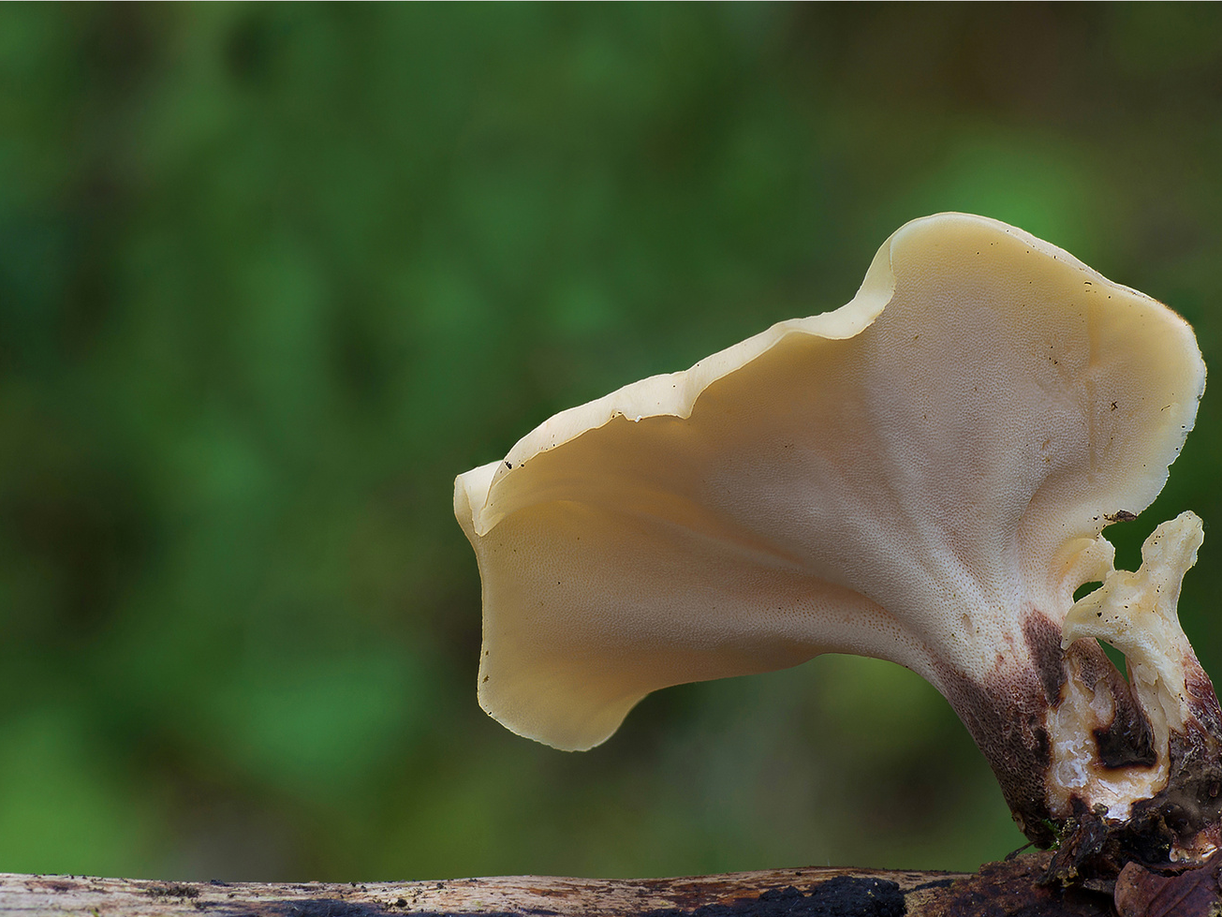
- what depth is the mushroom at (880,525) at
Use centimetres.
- 9.7 cm
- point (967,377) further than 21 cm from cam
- nope
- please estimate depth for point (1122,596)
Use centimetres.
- 9.5 cm
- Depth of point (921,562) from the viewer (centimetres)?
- 9.8 cm
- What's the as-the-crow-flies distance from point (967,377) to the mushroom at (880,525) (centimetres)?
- 1.3 cm
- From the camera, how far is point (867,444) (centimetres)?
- 9.3 cm
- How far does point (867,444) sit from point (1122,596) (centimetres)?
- 2.3 cm
